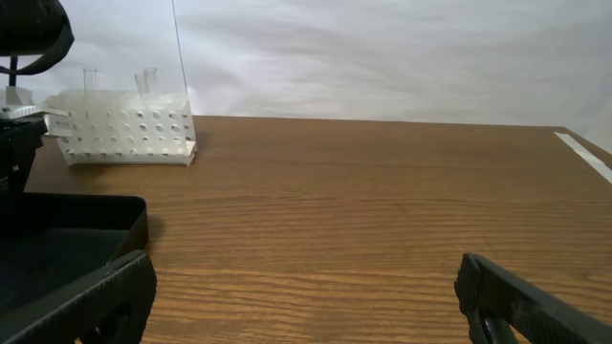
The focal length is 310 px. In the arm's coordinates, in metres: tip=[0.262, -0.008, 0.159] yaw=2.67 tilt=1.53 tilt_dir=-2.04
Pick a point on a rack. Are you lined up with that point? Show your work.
Rack: pixel (125, 129)
Where the gripper would land, going straight down: below the picture
Gap right in the picture ≈ -0.252 m
Gap up in the picture ≈ 0.329 m
Picture right, in the arm's axes = (cos(yaw), sin(yaw)) = (cos(2.67), sin(2.67)) = (-0.891, 0.454)
Picture up, in the arm's axes = (-sin(yaw), cos(yaw)) = (-0.454, -0.891)
Move = gap right · picture right + gap up · picture up = -0.252 · (-0.891, 0.454) + 0.329 · (-0.454, -0.891) = (0.075, -0.408) m
Goal = tip + move = (0.262, -0.008) + (0.075, -0.408) = (0.337, -0.416) m
Length of the move = √(0.075² + (-0.408)²) = 0.415 m
Lined up (within 0.02 m)? 0.415 ≥ 0.02, so no
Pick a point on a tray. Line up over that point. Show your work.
Tray: pixel (67, 240)
Where the gripper would land, going straight down: below the picture
Gap right in the picture ≈ -0.249 m
Gap up in the picture ≈ 0.171 m
Picture right, in the arm's axes = (cos(yaw), sin(yaw)) = (cos(2.67), sin(2.67)) = (-0.891, 0.454)
Picture up, in the arm's axes = (-sin(yaw), cos(yaw)) = (-0.454, -0.891)
Move = gap right · picture right + gap up · picture up = -0.249 · (-0.891, 0.454) + 0.171 · (-0.454, -0.891) = (0.144, -0.265) m
Goal = tip + move = (0.262, -0.008) + (0.144, -0.265) = (0.406, -0.273) m
Length of the move = √(0.144² + (-0.265)²) = 0.302 m
Lined up before the move (within 0.02 m)? 0.302 ≥ 0.02, so no
